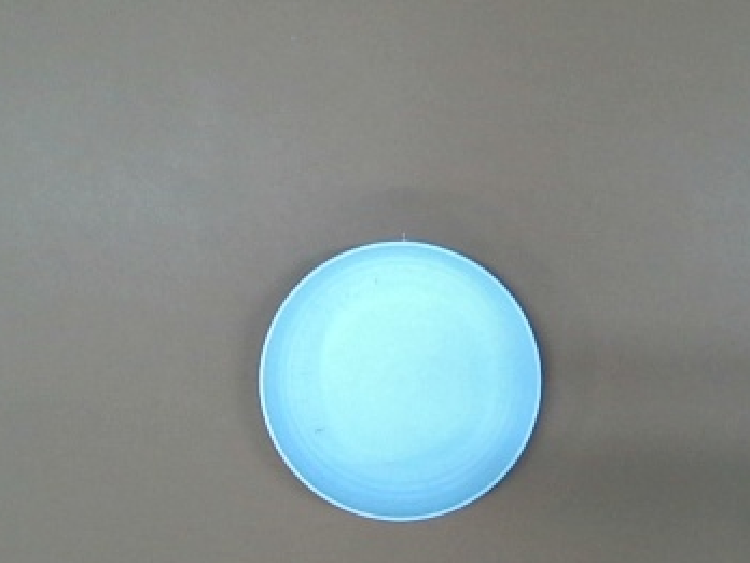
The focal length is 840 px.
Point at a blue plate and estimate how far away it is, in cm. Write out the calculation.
Location: (401, 369)
Edges: (261, 380), (539, 380)
Size in pixels = 539 − 261 = 278 px
Physical size ≈ 19.7 cm
Distance from the camera = focal length × physical size / size in pixels = 840 × 19.7 / 278 = 59.5 cm
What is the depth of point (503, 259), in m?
0.61
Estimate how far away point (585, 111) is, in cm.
60.0
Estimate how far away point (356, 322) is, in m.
0.60
